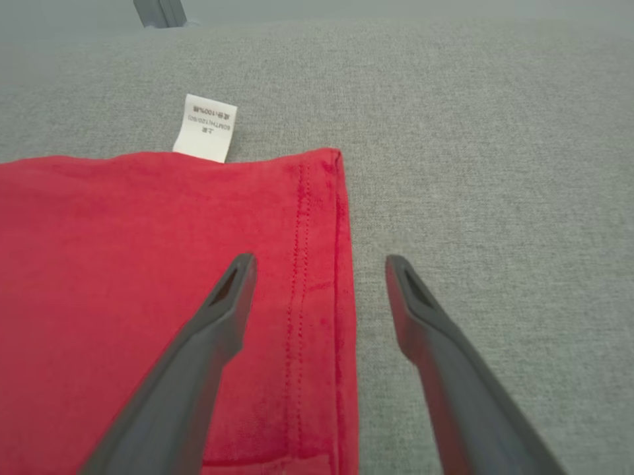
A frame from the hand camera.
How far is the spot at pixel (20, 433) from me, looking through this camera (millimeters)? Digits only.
107
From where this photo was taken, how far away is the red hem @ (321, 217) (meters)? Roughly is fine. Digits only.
0.15
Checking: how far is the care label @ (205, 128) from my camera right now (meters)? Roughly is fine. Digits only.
0.17
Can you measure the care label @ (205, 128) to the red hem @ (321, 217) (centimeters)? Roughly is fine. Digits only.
8
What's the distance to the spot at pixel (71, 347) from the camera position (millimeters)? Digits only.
121
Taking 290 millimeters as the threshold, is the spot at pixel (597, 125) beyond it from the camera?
No
